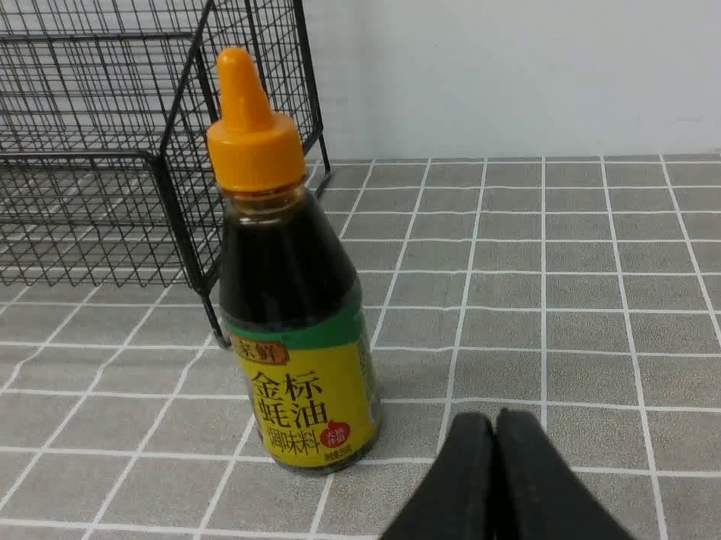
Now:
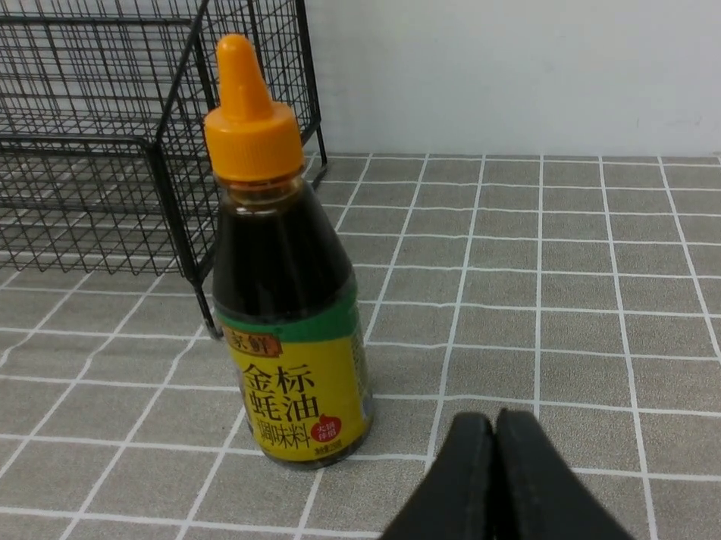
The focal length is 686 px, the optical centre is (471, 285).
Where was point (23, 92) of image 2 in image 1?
[29, 109]
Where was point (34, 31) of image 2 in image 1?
[38, 48]
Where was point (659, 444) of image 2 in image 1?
[667, 441]
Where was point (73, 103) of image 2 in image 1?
[78, 118]
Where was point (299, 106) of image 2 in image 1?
[301, 115]
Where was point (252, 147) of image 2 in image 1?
[254, 158]
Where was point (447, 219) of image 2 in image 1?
[451, 223]
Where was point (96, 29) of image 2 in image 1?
[99, 44]
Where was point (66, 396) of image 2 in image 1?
[77, 408]
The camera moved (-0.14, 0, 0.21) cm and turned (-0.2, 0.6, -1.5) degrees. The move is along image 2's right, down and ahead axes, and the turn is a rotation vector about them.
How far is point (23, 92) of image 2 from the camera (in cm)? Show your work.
Match in image 1: (29, 109)
Lens distortion: small
Without the rotation = (29, 109) rotated by (0.2, -0.6, 1.5) degrees = (23, 94)
Shift in y = 94 - 92 = 2 px, too small to triangulate
Depth by eye ~ 59.5 cm
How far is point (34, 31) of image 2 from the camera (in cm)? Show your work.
Match in image 1: (38, 48)
Lens distortion: small
Without the rotation = (38, 48) rotated by (0.2, -0.6, 1.5) degrees = (34, 32)
Shift in y = 32 - 31 = 1 px, too small to triangulate
Depth by eye ~ 56.3 cm
